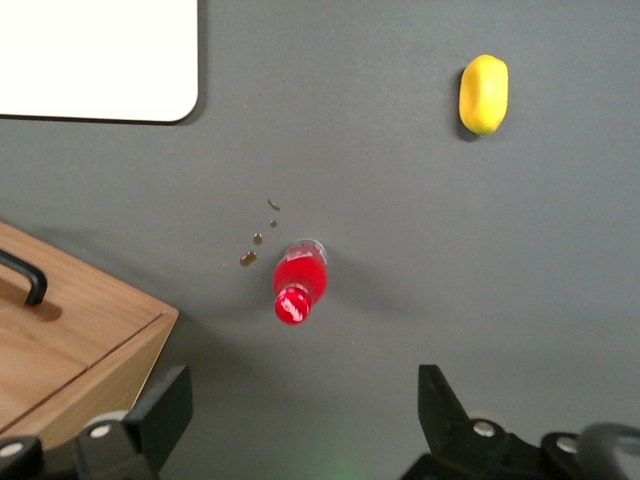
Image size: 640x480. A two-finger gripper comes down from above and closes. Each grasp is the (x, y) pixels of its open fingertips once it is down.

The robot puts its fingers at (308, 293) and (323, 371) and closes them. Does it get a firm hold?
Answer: No

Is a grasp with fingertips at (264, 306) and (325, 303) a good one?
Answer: Yes

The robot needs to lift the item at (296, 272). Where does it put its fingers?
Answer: [[290, 255], [305, 336]]

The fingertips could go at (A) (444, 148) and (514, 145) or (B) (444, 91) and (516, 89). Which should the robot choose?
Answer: B

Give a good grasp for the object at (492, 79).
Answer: [[447, 98], [513, 102]]

